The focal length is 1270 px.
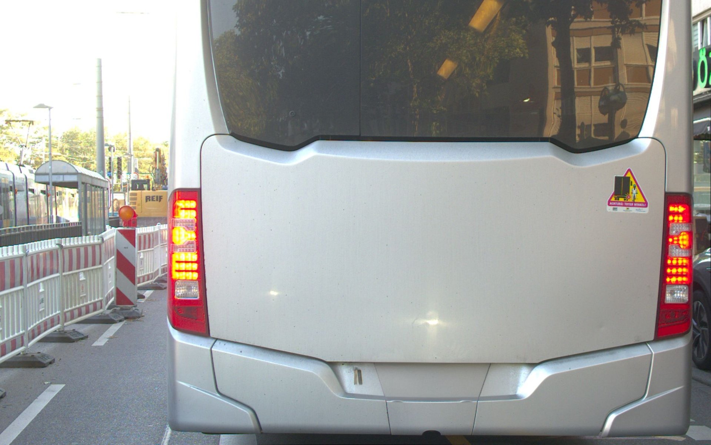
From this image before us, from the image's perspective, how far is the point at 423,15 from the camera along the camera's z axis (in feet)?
19.0

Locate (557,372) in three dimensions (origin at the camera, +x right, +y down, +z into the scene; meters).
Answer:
(0.95, 0.71, 5.87)

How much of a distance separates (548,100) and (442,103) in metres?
0.49

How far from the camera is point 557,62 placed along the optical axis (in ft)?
19.1

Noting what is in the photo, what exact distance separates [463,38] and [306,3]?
747 mm

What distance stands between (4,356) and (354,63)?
5.80 meters

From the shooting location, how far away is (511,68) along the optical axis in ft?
19.1

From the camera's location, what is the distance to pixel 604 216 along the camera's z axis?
19.2ft

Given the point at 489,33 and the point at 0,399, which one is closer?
the point at 489,33

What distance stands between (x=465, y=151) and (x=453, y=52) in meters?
0.46

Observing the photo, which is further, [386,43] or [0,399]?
[0,399]

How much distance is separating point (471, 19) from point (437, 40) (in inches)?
7.3

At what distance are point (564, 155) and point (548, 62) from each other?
0.43 metres

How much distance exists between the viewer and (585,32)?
5.81m

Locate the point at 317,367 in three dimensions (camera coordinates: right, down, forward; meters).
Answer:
(-0.16, 0.69, 5.89)

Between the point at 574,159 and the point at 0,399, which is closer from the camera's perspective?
the point at 574,159

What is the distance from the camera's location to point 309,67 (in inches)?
228

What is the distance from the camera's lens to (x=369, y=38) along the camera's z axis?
19.0ft

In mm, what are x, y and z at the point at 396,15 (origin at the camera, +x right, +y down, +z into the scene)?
(199, -922, 5829)

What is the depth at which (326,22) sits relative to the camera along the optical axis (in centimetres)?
589

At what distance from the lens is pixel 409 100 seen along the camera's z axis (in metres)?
5.85
